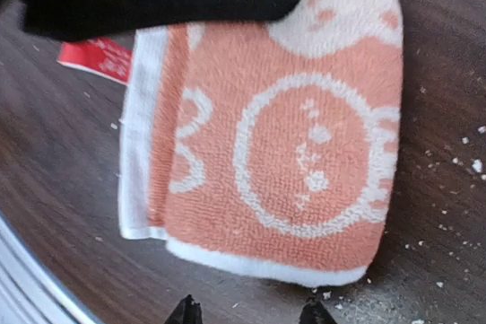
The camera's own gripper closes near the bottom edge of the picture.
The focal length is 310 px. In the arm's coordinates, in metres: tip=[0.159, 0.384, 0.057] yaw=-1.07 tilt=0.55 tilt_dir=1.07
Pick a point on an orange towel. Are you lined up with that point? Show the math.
Orange towel: pixel (259, 144)
Where the gripper would land: (276, 273)
Gap right in the picture ~ 0.003 m
Gap up in the picture ~ 0.056 m
Picture right, in the arm's axes = (cos(yaw), sin(yaw)) = (cos(-1.07), sin(-1.07)) = (0.480, -0.877)
Picture up, in the arm's axes = (-sin(yaw), cos(yaw)) = (0.877, 0.480)
Move = gap right * picture right + gap up * picture up = 0.003 * (0.480, -0.877) + 0.056 * (0.877, 0.480) = (0.051, 0.024) m
Target = tip + move = (0.159, 0.384) + (0.051, 0.024) = (0.210, 0.408) m
Length of the move = sqrt(0.051**2 + 0.024**2) = 0.056 m
Lined up (within 0.02 m)? 0.056 >= 0.02, so no
